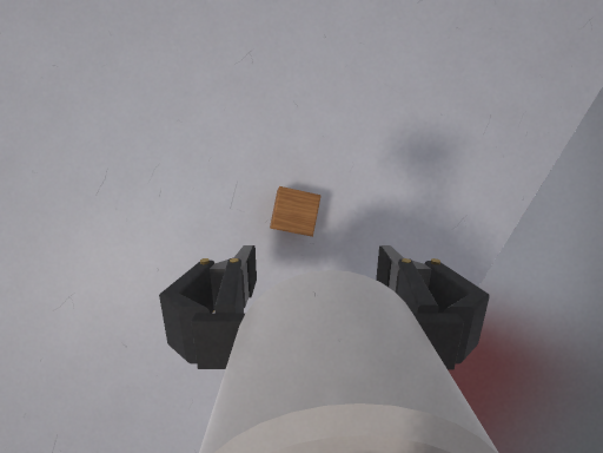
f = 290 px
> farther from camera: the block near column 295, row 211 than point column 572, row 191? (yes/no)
No.
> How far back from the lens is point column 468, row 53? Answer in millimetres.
262 mm.
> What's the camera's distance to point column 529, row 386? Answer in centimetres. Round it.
131 cm.
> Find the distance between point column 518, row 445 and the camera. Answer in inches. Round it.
51 in.
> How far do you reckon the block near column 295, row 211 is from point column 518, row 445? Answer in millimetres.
1796 mm.
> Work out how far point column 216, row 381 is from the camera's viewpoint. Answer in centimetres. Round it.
23 cm.
